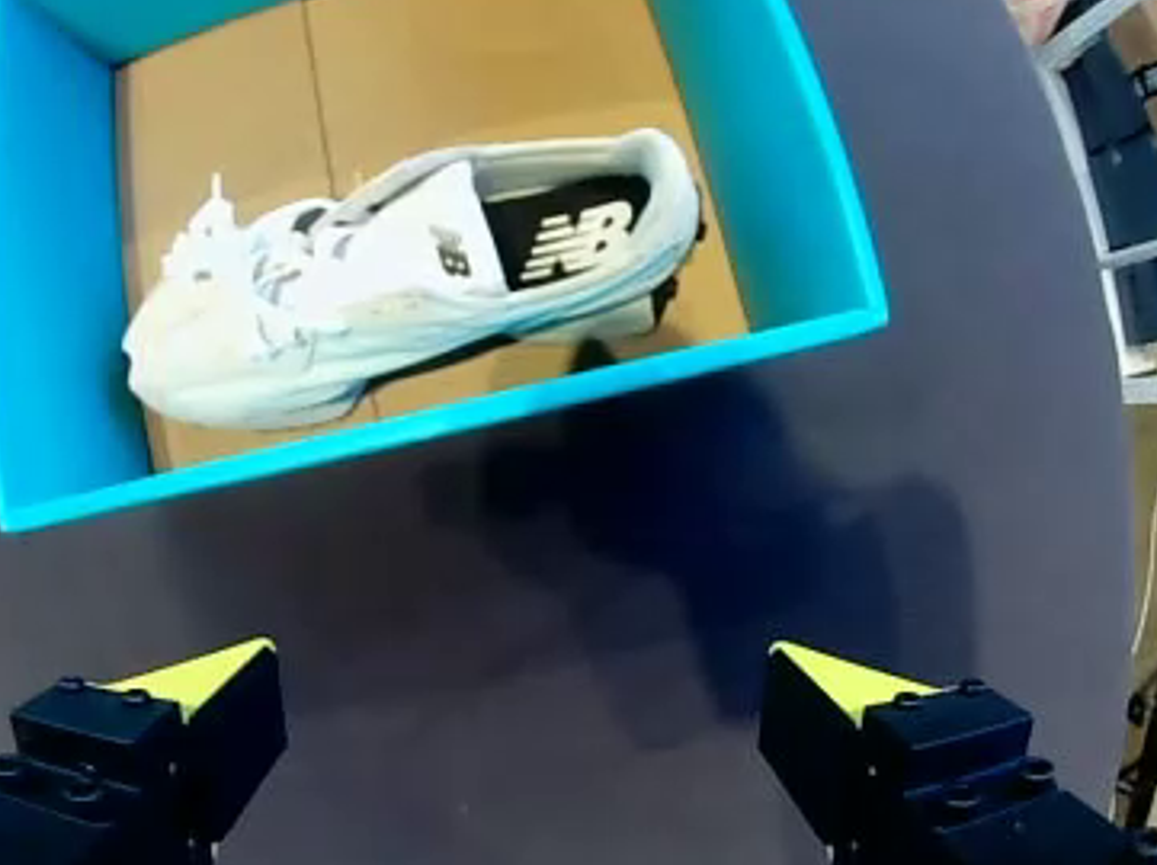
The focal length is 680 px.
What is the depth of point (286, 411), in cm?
31.2
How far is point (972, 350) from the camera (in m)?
0.36
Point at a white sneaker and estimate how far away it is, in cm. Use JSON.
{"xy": [405, 280], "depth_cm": 25.2}
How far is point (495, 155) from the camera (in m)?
0.27
